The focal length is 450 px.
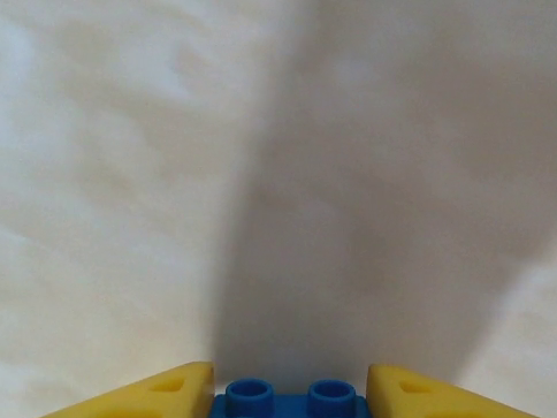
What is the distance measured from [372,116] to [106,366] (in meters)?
0.078

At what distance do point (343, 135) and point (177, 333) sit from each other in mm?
55

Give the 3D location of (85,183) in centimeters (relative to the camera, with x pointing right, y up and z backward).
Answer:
(-4.0, 0.5, -9.4)

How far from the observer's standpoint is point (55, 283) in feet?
0.308

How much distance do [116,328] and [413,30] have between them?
90 millimetres

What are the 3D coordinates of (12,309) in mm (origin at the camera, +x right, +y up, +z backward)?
(-55, -21, -93)

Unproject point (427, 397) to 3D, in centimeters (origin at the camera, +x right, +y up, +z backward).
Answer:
(2.5, -3.1, -7.4)

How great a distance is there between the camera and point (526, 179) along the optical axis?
0.329 ft

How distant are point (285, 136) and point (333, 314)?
40 mm

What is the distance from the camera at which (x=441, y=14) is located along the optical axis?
0.320 feet

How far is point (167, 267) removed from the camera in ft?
0.313

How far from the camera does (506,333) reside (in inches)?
4.00

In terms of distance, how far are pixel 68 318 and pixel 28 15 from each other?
0.202ft

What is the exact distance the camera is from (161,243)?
9.5 centimetres

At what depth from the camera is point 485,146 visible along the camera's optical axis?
0.099 m

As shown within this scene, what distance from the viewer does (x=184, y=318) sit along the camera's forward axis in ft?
0.315

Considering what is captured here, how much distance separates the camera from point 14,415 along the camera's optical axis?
3.71 inches
